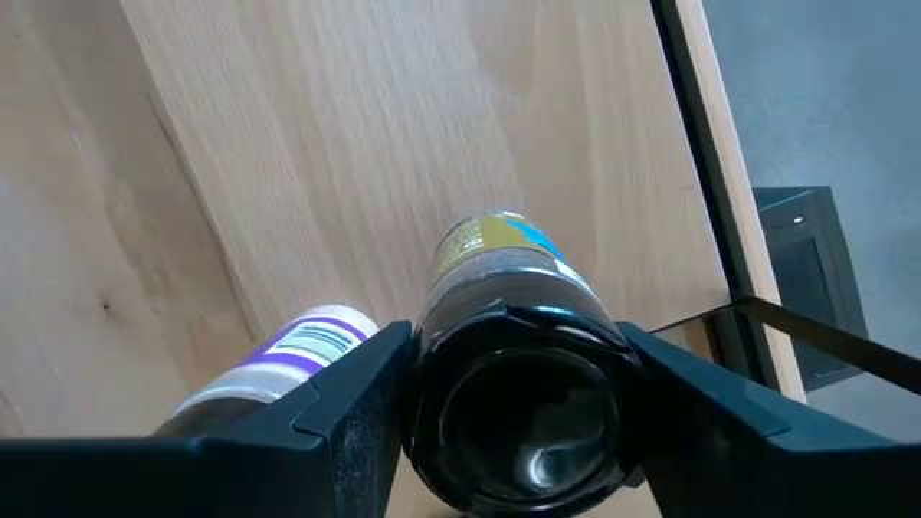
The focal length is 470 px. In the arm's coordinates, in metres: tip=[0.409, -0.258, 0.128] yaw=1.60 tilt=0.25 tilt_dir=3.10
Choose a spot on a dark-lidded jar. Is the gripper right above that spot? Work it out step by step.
Dark-lidded jar: pixel (507, 361)
Going straight down, the gripper lands at: (514, 339)
Offset right in the picture ≈ -0.005 m
Offset up in the picture ≈ 0.004 m
Picture right, in the arm's axes = (cos(yaw), sin(yaw)) = (cos(1.60), sin(1.60)) = (-0.029, 1.000)
Picture up, in the arm's axes = (-sin(yaw), cos(yaw)) = (-1.000, -0.029)
Move = offset right × picture right + offset up × picture up = -0.005 × (-0.029, 1.000) + 0.004 × (-1.000, -0.029) = (-0.004, -0.005) m
Goal = tip + move = (0.409, -0.258) + (-0.004, -0.005) = (0.405, -0.263) m
Distance to move = √((-0.004)² + (-0.005)²) = 0.006 m
Lined up (within 0.02 m)? 0.006 < 0.02, so yes
